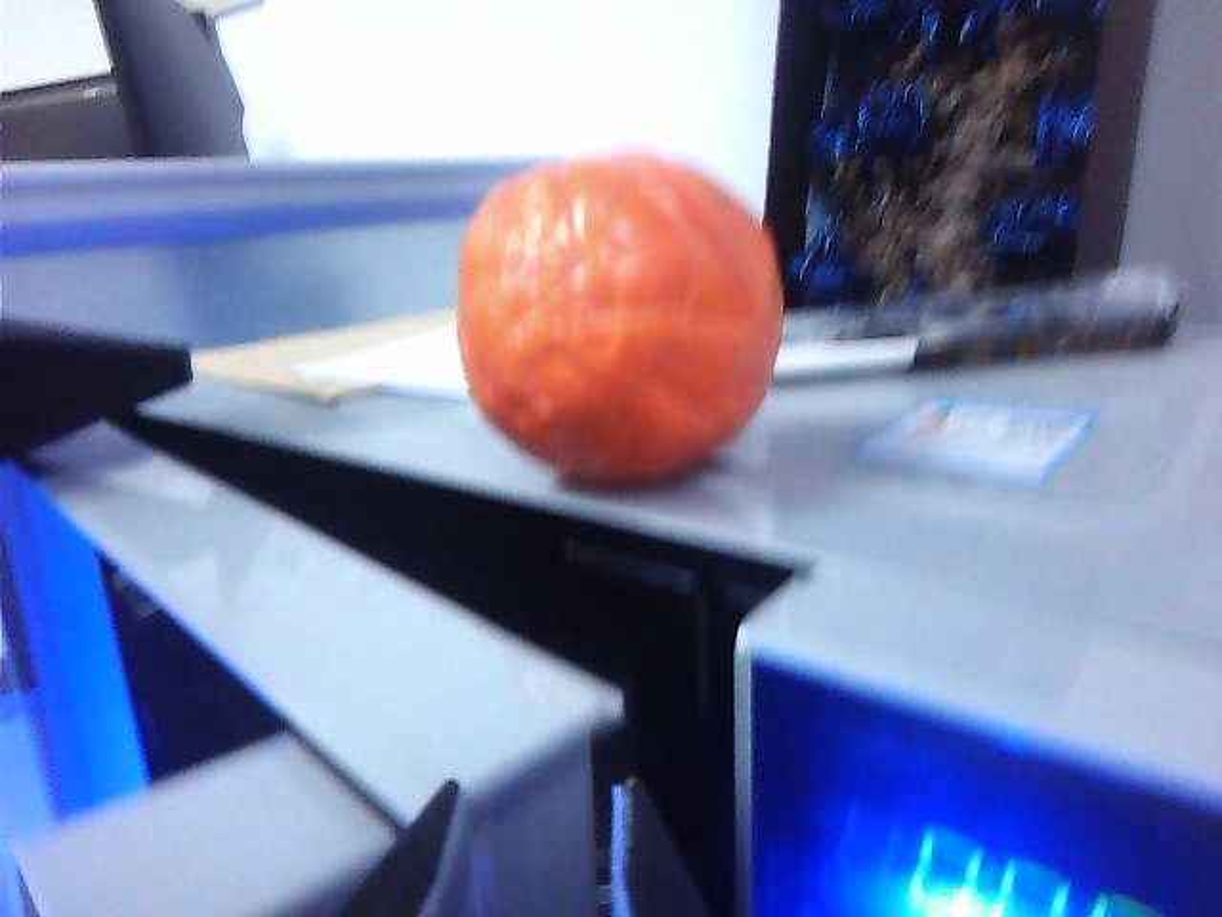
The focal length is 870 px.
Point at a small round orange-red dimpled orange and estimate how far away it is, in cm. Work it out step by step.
Position in the image: (621, 285)
Edges: (620, 155), (620, 482)
Size in the image = 482 - 155 = 327 px
Actual size ~ 6.3 cm
Depth = focal length * actual size / size in the image = 870 * 6.3 / 327 = 16.8 cm
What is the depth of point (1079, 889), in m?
0.11
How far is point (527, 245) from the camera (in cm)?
16.0
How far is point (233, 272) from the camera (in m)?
0.57
